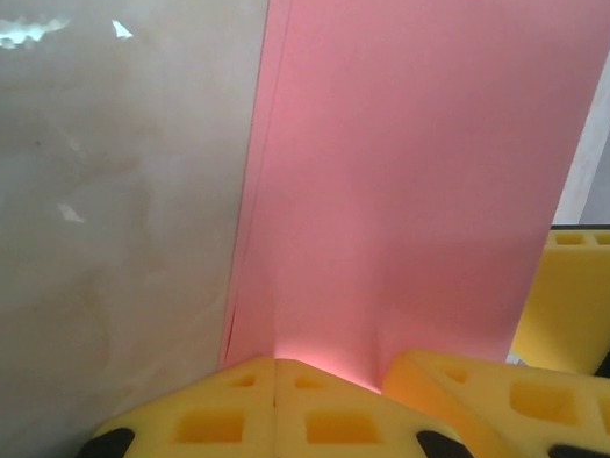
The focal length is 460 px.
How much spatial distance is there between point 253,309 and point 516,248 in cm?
5.9

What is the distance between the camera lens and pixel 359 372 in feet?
0.331

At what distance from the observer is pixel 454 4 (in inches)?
2.84

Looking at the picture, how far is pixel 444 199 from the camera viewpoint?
0.292ft

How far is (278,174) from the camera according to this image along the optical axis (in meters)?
0.074

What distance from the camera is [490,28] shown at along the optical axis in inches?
3.00

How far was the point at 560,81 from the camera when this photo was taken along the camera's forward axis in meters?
0.086

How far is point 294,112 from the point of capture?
0.071 meters

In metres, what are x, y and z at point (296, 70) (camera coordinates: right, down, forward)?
(-0.001, -0.024, 0.069)

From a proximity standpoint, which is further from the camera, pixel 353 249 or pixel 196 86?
pixel 353 249

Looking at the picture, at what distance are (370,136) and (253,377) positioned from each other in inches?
1.83

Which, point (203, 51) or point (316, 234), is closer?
point (203, 51)

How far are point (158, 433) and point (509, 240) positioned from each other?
0.078 m

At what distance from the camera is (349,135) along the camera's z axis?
0.252 ft

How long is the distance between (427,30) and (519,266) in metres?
0.058

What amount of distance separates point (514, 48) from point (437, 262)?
0.137ft

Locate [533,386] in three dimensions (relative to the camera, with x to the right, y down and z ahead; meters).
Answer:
(0.038, 0.026, 0.079)

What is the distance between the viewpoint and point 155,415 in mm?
67

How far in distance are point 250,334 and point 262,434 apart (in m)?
0.023

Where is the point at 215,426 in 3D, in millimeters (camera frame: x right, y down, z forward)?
(-14, 31, 72)

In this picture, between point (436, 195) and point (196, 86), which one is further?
point (436, 195)
